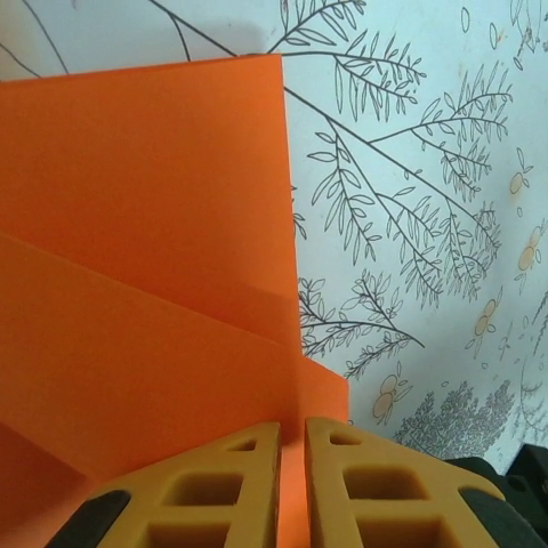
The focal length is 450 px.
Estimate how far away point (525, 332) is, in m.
0.223
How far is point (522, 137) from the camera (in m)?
0.156
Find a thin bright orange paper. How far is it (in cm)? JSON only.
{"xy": [112, 307], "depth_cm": 6.3}
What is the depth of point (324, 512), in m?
0.058
